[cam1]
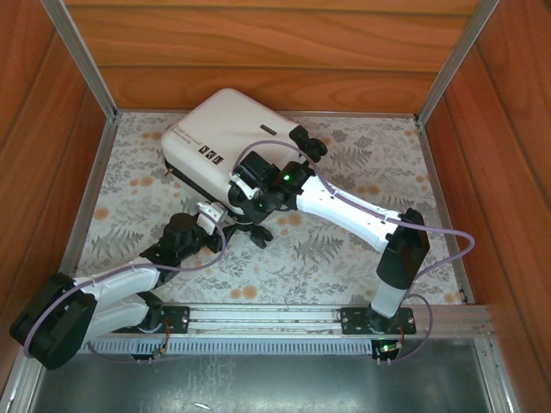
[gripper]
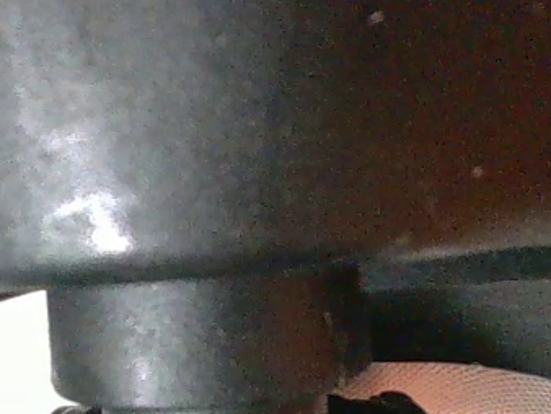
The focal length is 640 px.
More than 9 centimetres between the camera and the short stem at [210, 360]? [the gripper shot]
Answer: No
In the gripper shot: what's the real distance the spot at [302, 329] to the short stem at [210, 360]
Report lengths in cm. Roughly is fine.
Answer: 1 centimetre
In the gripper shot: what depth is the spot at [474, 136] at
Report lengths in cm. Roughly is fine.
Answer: 6 centimetres
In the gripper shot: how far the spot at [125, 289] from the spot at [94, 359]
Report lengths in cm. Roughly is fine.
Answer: 1 centimetre
